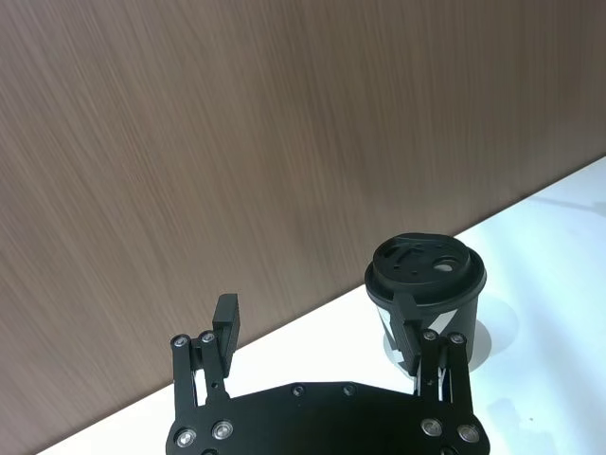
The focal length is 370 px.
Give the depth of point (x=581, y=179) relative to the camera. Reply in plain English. Roughly 555 millimetres.
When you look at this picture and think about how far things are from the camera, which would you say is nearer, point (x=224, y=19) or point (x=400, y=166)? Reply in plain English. Point (x=224, y=19) is closest.
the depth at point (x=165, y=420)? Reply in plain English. 357 millimetres, roughly.
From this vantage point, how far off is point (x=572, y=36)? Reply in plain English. The camera is 492 millimetres from point (x=572, y=36).
